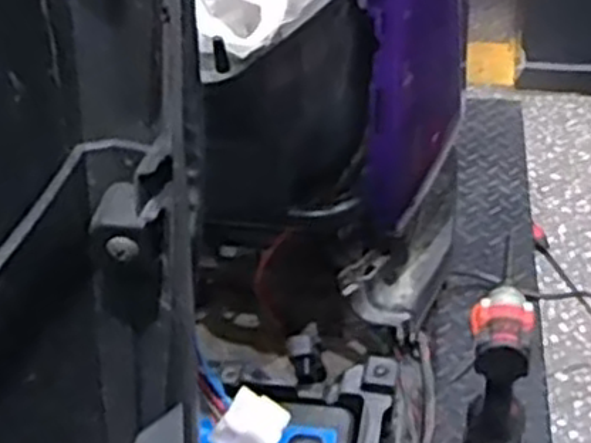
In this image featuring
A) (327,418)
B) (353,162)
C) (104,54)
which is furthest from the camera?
(353,162)

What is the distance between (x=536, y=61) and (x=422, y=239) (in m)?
1.160

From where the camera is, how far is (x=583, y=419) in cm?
128.8

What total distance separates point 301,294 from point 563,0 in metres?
1.363

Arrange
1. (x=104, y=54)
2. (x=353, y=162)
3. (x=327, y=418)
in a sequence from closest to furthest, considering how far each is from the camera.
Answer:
1. (x=104, y=54)
2. (x=327, y=418)
3. (x=353, y=162)

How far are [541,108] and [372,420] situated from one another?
1.240m

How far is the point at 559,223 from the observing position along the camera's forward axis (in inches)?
62.29

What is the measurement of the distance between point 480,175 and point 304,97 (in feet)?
2.606

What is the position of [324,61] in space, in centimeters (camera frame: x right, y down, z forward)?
(2.4, -13.3, 73.0)

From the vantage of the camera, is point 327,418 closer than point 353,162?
Yes

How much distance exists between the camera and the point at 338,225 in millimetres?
850

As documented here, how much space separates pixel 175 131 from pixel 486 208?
1210mm

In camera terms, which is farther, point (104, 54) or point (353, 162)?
point (353, 162)

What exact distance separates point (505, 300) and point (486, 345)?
0.060 m

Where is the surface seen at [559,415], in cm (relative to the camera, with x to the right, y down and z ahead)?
(39.9, 29.7, 130.7)

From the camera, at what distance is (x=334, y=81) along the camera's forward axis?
2.464 feet

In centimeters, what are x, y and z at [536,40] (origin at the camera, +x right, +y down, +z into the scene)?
(56.1, -42.5, 197.8)

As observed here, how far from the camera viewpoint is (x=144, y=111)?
0.271 m

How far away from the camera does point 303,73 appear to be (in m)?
0.722

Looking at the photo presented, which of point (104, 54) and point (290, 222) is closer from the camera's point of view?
point (104, 54)

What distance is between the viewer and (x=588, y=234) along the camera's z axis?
5.070 feet

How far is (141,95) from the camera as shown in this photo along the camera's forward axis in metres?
0.270

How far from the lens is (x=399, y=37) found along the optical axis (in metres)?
0.770
